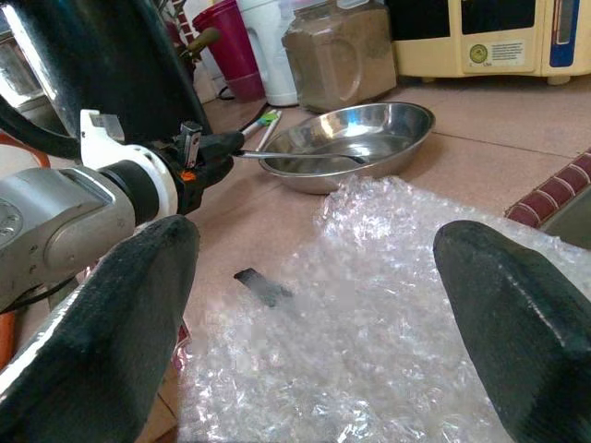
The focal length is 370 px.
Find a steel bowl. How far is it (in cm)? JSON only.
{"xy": [384, 134], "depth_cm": 36.3}
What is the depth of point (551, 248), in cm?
11.7
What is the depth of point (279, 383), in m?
0.132
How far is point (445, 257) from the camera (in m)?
0.094
